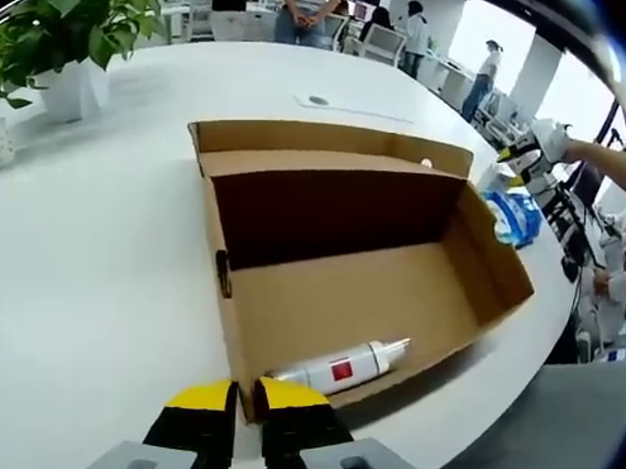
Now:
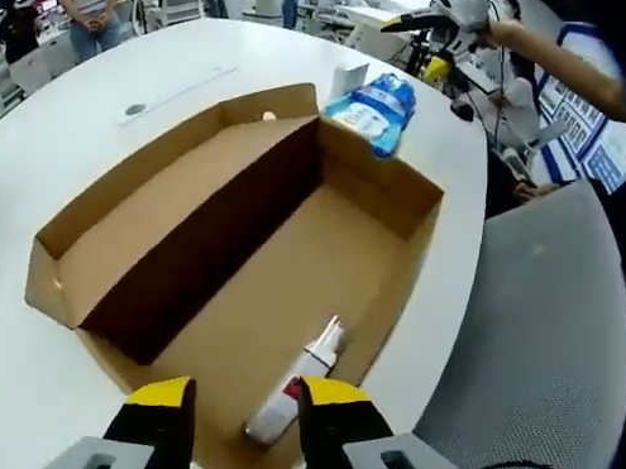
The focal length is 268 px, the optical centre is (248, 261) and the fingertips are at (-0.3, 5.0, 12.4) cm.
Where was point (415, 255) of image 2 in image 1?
[478, 333]
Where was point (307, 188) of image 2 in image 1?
[426, 238]
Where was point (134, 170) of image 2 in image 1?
[303, 136]
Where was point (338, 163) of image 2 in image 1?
[461, 228]
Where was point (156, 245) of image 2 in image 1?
[297, 170]
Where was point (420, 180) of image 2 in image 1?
[520, 271]
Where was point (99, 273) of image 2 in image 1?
[246, 166]
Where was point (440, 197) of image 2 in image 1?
[526, 298]
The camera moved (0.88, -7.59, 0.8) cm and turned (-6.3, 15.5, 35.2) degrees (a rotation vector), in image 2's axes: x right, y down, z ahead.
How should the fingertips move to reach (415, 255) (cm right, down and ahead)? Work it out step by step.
Same point in image 1: (478, 333)
Lens distortion: too large to triangulate
Depth ≈ 19.0 cm
Right of the camera ≈ 13.7 cm
Down from the camera ≈ -0.5 cm
From the fingertips = (right, down, depth) − fingertips = (13.7, -0.5, 19.0) − (-0.3, 5.0, 12.4) = (14.0, -5.5, 6.6) cm
Is that point where the fingertips would close? no
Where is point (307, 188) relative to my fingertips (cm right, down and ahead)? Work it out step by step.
Same point in image 1: (426, 238)
Lens distortion: too large to triangulate
Depth ≈ 30.5 cm
Right of the camera ≈ 7.1 cm
Down from the camera ≈ -8.6 cm
From the fingertips = (right, down, depth) − fingertips = (7.1, -8.6, 30.5) − (-0.3, 5.0, 12.4) = (7.4, -13.6, 18.1) cm
Is that point where the fingertips would close? no
